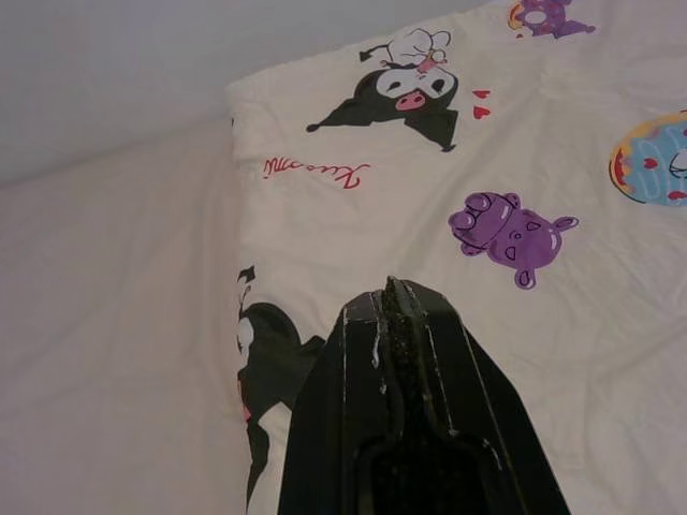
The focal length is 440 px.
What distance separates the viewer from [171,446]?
1.341 ft

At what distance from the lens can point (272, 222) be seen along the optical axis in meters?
0.489

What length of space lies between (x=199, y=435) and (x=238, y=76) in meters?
0.614

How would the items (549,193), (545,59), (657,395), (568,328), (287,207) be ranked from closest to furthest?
(657,395), (568,328), (549,193), (287,207), (545,59)

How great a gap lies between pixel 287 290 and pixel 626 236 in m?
0.312

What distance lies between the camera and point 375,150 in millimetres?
526

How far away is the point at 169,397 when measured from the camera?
1.454 feet

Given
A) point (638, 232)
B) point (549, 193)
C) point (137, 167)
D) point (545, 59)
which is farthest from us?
point (137, 167)

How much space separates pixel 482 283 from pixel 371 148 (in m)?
0.235

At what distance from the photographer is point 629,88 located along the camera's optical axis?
0.489 metres

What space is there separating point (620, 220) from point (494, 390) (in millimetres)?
400

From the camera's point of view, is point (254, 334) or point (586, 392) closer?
point (586, 392)

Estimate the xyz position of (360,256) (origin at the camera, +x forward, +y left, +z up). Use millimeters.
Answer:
(425, -12, 3)

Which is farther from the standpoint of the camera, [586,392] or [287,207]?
[287,207]

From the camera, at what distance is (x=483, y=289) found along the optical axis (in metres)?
0.378

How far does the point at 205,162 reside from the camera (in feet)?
2.337

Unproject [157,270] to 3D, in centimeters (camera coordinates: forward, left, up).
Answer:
(57.0, 25.2, -1.4)

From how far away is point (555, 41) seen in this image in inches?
22.47

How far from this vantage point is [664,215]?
38.4 centimetres

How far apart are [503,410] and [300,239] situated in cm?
40.2

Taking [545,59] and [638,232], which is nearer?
[638,232]

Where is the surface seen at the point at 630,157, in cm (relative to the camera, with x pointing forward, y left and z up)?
(43.3, -28.7, 10.5)

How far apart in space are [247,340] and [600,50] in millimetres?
551
